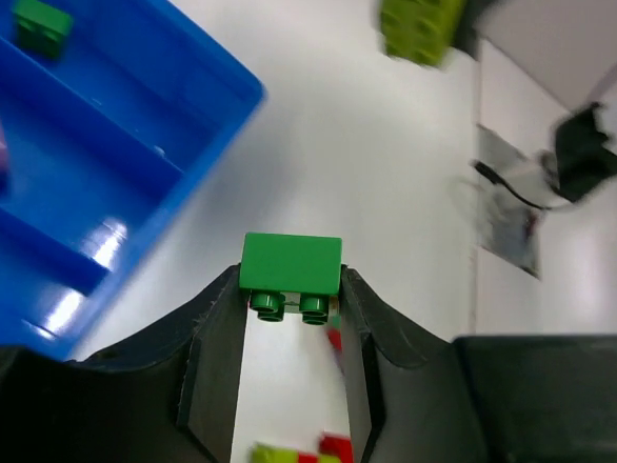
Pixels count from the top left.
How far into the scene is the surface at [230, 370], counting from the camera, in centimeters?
11
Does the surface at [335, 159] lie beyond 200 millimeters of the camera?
yes
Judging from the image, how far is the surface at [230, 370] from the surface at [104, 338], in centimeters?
21
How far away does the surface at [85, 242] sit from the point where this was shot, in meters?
0.29
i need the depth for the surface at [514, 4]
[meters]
0.64
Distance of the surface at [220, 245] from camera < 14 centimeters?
no
